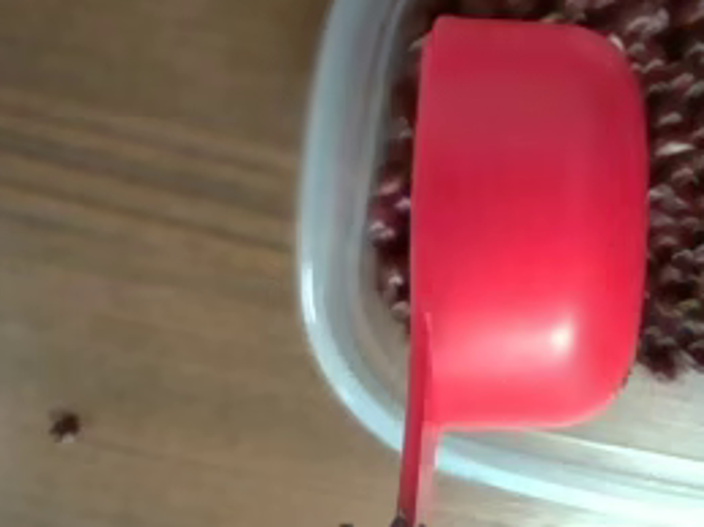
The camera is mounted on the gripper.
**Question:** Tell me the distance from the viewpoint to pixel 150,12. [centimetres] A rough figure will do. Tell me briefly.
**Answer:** 22 cm, roughly.

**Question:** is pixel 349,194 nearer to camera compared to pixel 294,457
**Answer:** yes

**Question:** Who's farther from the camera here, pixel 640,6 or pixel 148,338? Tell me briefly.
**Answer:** Probably pixel 148,338.

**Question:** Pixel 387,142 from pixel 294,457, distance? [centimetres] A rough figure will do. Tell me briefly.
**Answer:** My estimate is 13 cm.

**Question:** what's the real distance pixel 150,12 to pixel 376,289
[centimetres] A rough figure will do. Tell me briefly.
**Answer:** My estimate is 10 cm.

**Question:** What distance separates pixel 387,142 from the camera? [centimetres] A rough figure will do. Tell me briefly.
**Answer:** I'd say 16 cm.

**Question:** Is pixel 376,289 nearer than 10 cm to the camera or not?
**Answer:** no

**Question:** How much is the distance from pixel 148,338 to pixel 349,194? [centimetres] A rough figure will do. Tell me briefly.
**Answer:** Close to 12 cm.

